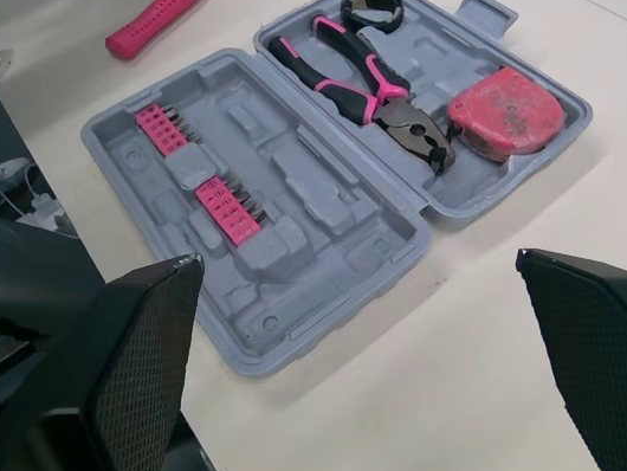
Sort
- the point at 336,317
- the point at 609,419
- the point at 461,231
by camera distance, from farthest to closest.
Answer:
the point at 461,231, the point at 336,317, the point at 609,419

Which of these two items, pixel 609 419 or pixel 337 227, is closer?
pixel 609 419

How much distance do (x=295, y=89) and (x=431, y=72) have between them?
0.307ft

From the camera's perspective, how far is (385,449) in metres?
0.21

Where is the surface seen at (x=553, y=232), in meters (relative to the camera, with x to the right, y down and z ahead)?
(0.133, -0.002, 0.256)

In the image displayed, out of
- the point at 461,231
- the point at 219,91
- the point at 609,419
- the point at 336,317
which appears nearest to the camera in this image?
the point at 609,419

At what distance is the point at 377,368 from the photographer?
22.5cm

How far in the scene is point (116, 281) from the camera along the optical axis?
0.08 metres

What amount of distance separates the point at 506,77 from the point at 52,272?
15.47 inches

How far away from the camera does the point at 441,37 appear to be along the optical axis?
1.085 feet

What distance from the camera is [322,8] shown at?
34.3 centimetres

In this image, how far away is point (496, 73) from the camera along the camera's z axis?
29.2 cm

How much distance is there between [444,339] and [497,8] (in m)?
0.22

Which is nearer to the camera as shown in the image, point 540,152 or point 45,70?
point 540,152

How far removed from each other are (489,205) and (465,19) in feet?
0.50

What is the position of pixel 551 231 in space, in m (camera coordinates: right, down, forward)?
(0.133, -0.002, 0.256)

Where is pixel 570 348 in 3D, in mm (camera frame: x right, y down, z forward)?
(46, 20, 83)

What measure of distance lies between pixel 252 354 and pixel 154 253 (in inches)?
3.11

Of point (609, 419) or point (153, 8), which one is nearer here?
point (609, 419)

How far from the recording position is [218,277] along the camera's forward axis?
248mm

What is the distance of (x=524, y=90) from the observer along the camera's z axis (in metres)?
0.28

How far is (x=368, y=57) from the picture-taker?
31.2 centimetres

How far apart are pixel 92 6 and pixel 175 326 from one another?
0.44 meters
